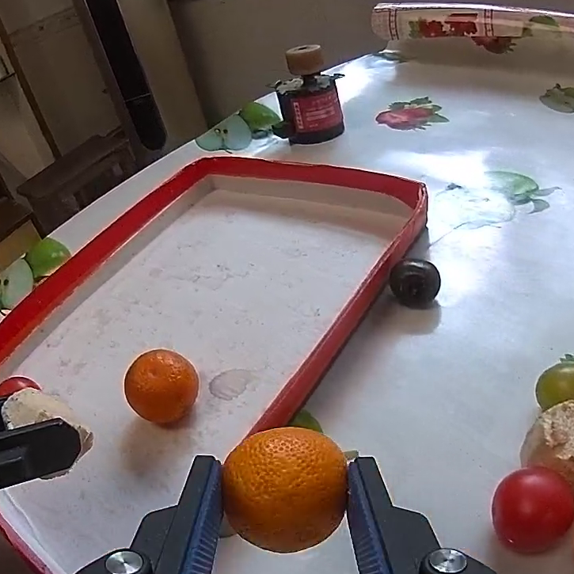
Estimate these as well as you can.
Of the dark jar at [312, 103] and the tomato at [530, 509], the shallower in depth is the tomato.
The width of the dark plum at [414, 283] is 2.9 cm.
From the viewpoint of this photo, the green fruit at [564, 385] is 18.3 cm away.
